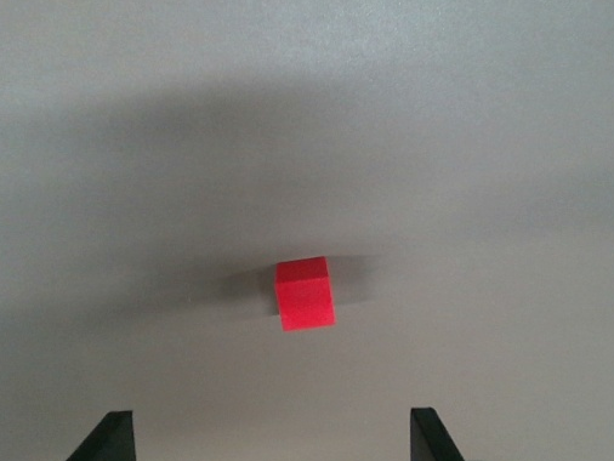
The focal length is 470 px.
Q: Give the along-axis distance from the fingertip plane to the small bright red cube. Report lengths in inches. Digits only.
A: 5.4
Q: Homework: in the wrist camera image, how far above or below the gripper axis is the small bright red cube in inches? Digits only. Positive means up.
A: 0.9
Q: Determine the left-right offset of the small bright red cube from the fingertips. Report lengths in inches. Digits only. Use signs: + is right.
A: 0.5
